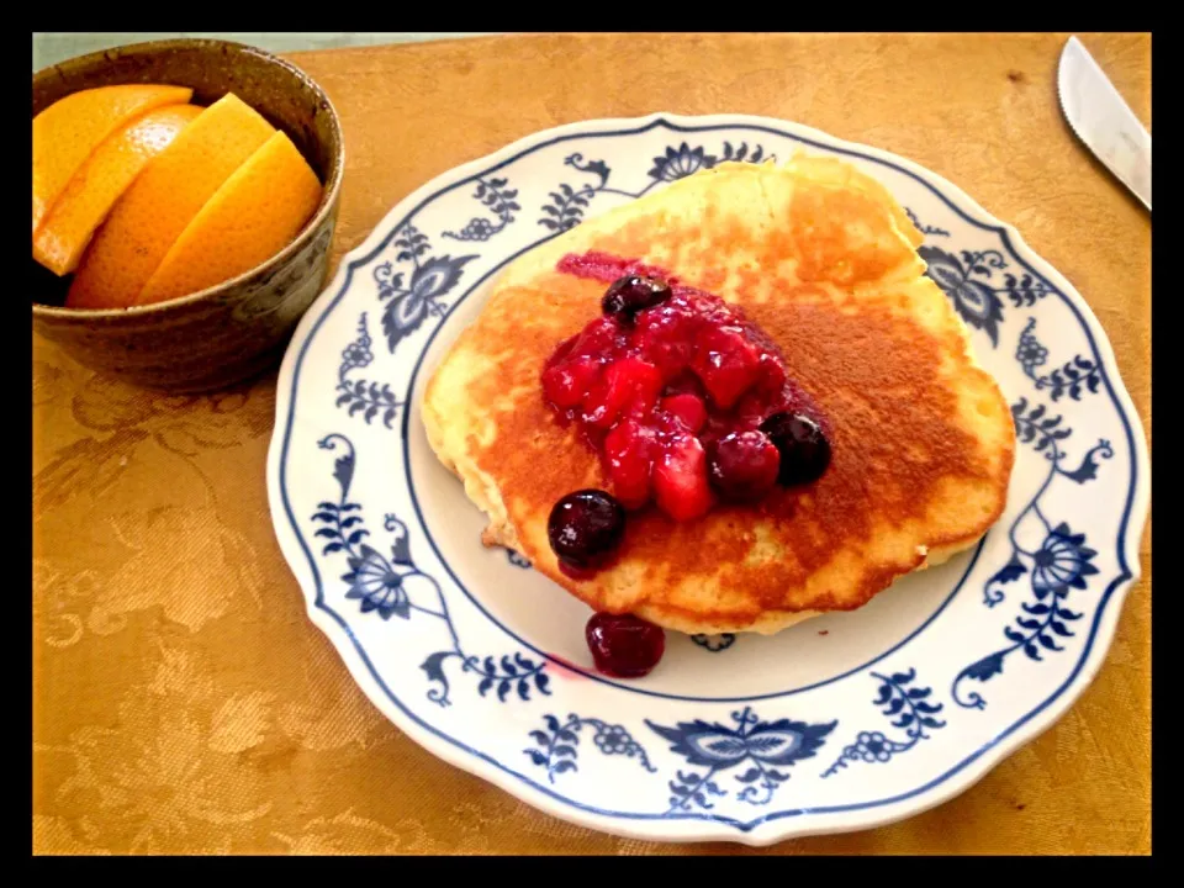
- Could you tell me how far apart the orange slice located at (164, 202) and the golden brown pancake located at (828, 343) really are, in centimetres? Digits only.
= 18.6
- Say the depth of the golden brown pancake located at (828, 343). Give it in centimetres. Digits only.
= 37.8
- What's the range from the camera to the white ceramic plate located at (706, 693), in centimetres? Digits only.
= 34.4
